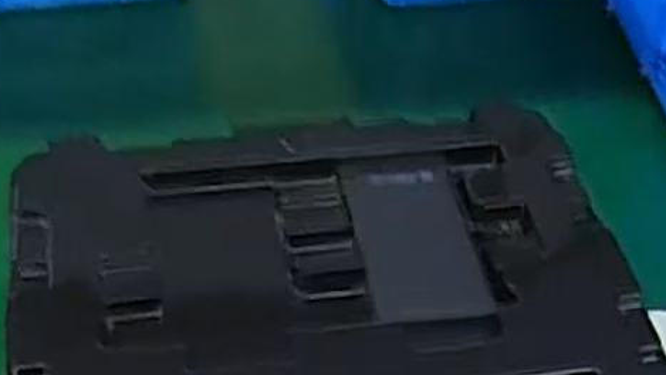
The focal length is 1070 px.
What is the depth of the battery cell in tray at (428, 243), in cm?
40.7
